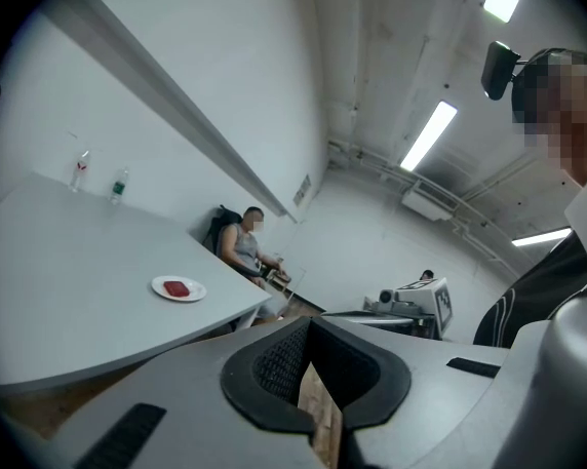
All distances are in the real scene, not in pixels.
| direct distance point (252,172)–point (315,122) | 1.30 m. |
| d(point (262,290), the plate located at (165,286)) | 0.46 m. |
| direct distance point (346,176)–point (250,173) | 2.56 m. |
